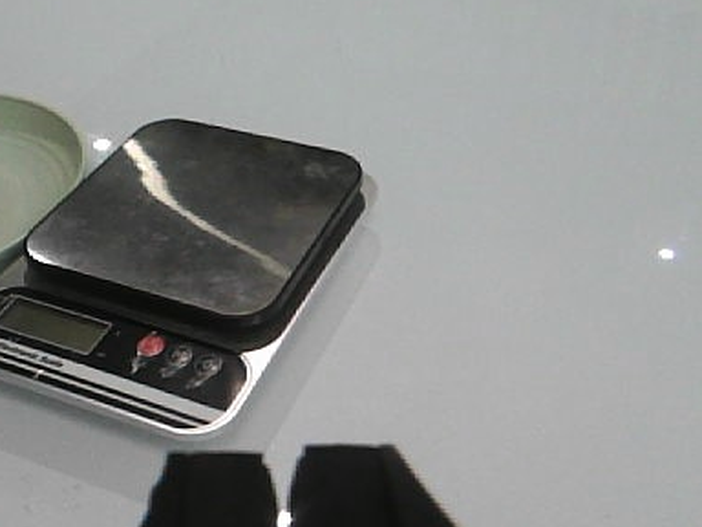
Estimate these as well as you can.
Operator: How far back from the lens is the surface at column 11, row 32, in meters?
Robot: 0.704
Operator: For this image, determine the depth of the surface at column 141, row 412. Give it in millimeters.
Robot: 366
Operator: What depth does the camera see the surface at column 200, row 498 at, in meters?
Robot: 0.101
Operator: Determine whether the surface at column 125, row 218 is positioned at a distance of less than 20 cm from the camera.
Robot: nope
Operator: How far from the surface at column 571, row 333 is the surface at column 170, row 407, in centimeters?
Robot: 19.7
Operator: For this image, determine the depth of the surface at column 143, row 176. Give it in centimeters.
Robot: 47.4
